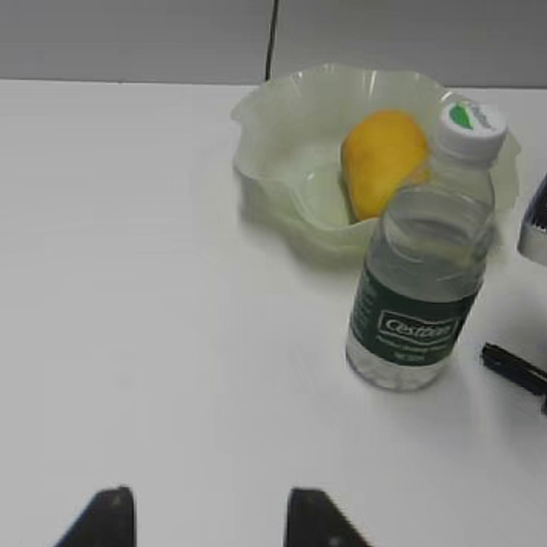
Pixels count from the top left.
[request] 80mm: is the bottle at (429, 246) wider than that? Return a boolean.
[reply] False
